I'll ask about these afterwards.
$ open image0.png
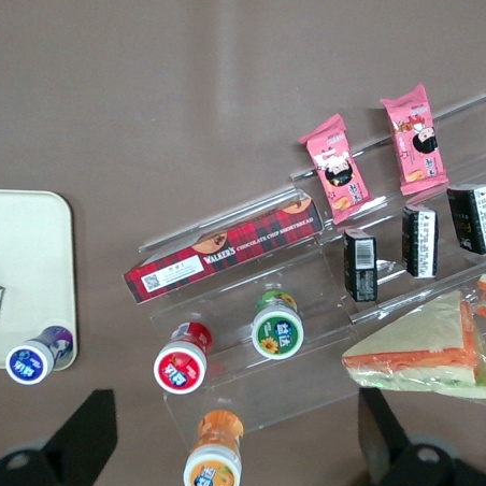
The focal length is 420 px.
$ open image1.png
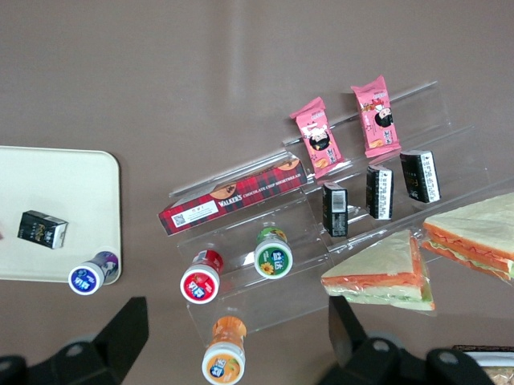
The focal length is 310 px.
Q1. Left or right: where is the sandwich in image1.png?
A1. right

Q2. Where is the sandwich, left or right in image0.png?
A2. right

